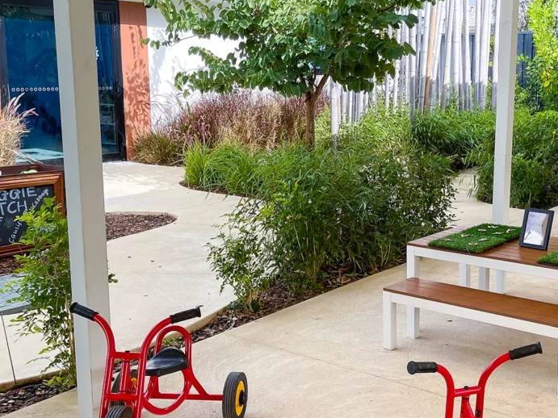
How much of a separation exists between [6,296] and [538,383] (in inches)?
137

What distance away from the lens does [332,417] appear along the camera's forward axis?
3.25m

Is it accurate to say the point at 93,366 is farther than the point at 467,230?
No

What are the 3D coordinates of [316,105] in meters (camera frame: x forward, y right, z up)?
(12.21, 0.60, 1.68)

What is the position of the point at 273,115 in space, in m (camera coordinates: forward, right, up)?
(11.47, -0.09, 1.42)

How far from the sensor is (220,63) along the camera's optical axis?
7.81 metres

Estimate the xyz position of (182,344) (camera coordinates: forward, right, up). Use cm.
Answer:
(431, -56, -79)

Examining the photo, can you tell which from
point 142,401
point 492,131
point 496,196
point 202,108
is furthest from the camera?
point 202,108

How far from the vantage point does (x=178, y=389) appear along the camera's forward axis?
3.58m

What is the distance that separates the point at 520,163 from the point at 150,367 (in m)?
6.15

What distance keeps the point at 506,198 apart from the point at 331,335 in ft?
6.51

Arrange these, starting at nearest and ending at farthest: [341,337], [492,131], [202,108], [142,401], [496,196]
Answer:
[142,401], [341,337], [496,196], [492,131], [202,108]

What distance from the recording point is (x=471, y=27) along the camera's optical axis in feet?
41.8

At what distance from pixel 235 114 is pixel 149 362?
8532 mm

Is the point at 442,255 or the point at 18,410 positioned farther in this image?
the point at 442,255

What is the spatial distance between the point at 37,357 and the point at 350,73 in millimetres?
3906

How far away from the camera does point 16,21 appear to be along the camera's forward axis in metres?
10.9

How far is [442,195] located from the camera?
6.26 meters

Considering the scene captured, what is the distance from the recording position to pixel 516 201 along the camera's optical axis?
829cm

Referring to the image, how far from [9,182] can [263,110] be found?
598 centimetres

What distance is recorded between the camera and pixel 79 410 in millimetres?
3098

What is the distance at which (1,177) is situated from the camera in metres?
5.94

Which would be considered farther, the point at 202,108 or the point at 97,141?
the point at 202,108
